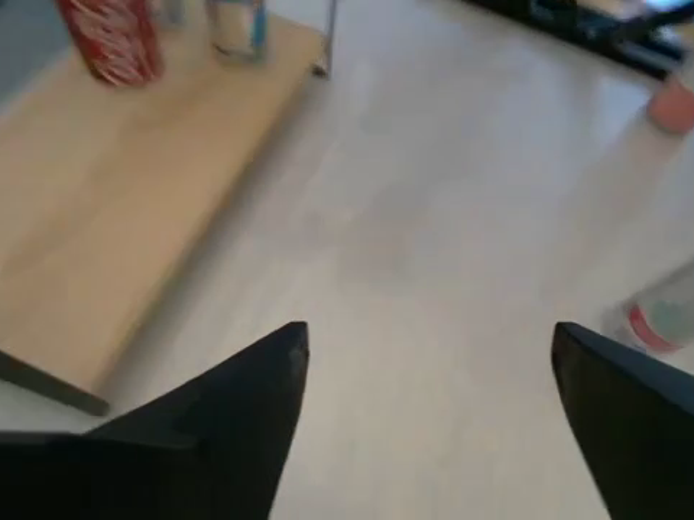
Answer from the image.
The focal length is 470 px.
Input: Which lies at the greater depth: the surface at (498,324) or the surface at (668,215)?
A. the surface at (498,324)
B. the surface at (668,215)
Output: B. the surface at (668,215)
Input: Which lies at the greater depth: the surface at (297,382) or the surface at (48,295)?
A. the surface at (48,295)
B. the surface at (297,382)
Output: A. the surface at (48,295)
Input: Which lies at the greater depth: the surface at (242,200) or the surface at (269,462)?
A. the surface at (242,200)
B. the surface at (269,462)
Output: A. the surface at (242,200)
